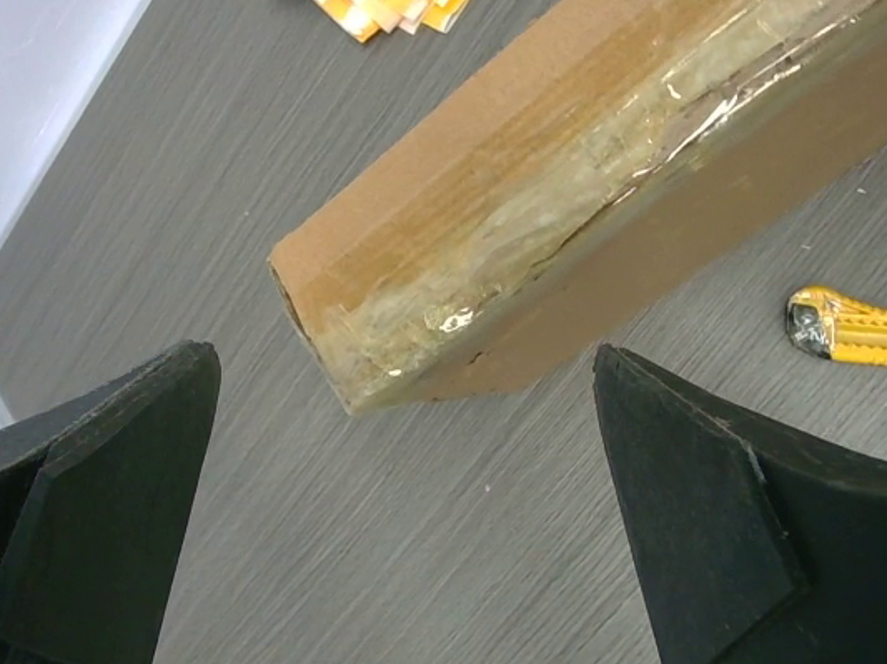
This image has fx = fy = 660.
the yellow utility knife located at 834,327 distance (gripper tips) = 0.237 m
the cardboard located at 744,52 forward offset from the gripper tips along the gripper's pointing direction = 0.062 m
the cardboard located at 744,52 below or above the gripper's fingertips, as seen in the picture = Above
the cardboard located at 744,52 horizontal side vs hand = Right
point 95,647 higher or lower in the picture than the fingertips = Lower
